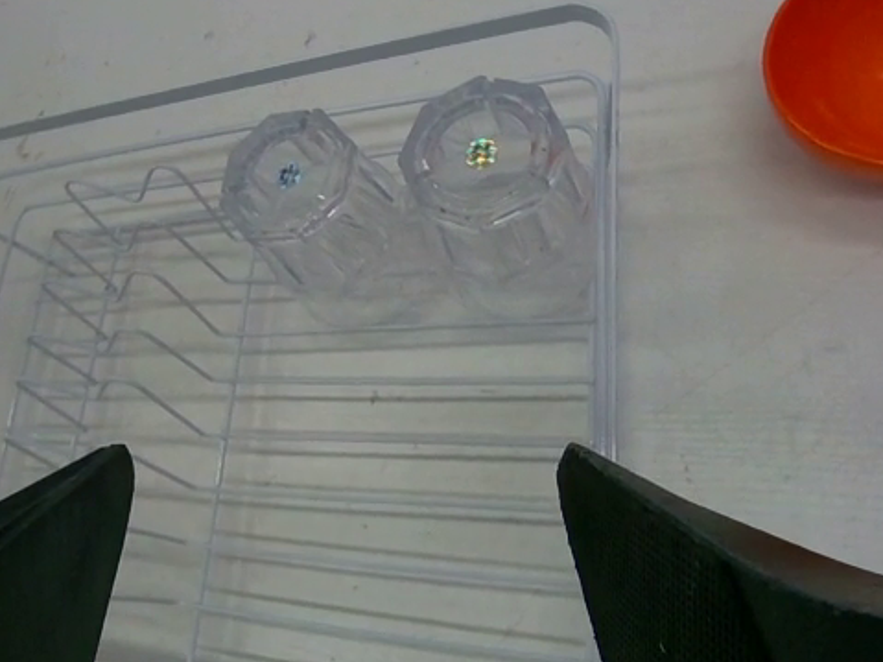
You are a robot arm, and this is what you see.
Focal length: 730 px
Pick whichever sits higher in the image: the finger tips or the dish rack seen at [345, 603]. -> The finger tips.
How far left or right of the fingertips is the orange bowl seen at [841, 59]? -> Right: 217mm.
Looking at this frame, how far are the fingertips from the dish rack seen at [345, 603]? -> 235mm.
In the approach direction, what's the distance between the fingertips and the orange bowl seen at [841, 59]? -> 218mm.
